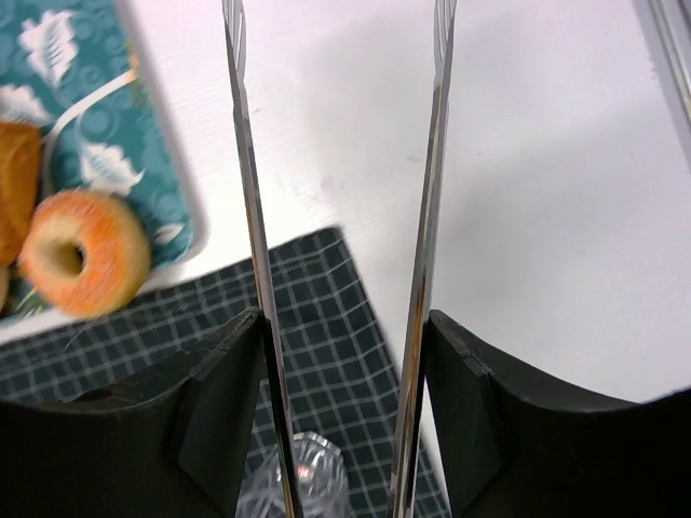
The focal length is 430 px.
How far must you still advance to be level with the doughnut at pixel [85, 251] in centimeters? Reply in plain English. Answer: 10.4 cm.
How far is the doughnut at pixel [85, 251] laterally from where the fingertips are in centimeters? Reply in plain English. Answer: About 17.2 cm left.
